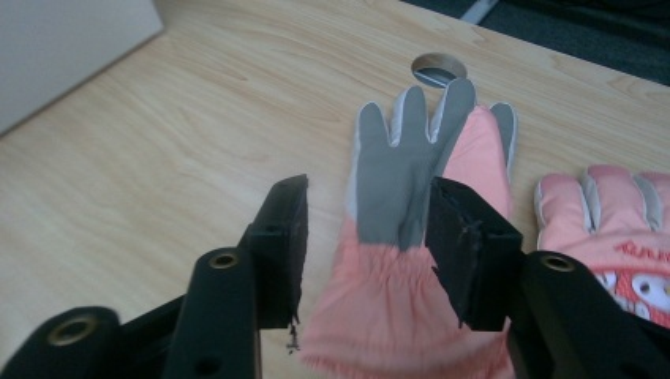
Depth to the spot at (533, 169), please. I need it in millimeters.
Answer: 251 millimeters
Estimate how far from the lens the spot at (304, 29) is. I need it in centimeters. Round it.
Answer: 35 centimeters
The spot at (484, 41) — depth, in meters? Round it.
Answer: 0.34 meters
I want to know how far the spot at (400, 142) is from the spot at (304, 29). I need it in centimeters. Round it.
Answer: 20 centimeters
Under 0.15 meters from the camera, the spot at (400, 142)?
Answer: No
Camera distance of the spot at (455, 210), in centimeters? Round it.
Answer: 8 centimeters
